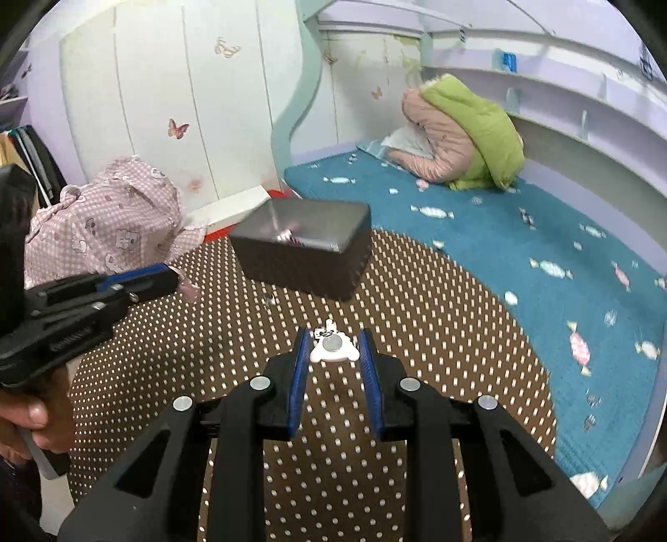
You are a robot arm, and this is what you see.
the point at column 339, row 266 compared to the point at column 308, row 417, nearer: the point at column 308, row 417
the point at column 120, row 312 compared to the point at column 277, row 129, nearer: the point at column 120, row 312
the point at column 349, row 240 compared to the point at column 358, row 394, nearer: the point at column 358, row 394
the point at column 485, row 329 depth from viewpoint: 221 millimetres
3D dist the point at column 308, row 417 to the point at column 349, row 240: 160 millimetres
